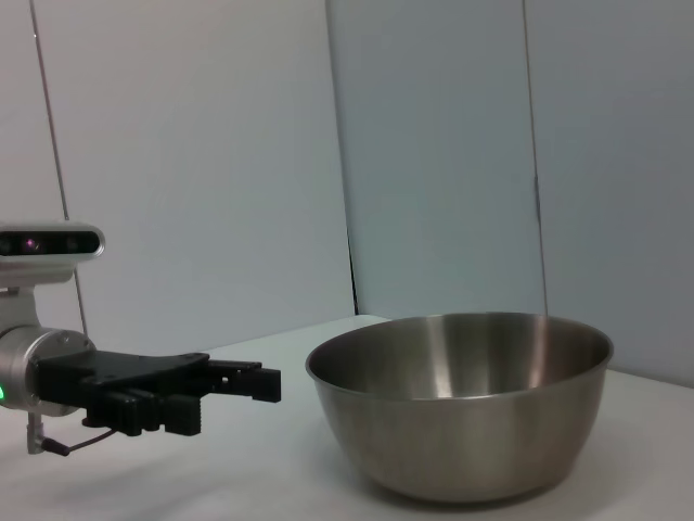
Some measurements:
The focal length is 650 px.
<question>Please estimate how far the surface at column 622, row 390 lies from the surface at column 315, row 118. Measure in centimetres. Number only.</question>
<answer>60.6</answer>
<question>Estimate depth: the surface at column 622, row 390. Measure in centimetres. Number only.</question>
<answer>62.9</answer>
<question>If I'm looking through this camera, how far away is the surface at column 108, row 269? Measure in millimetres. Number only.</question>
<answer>877</answer>
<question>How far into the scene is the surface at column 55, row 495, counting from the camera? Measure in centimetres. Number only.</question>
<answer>52.4</answer>
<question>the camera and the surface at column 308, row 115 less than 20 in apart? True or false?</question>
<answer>False</answer>
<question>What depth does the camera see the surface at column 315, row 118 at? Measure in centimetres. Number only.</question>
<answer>101.5</answer>
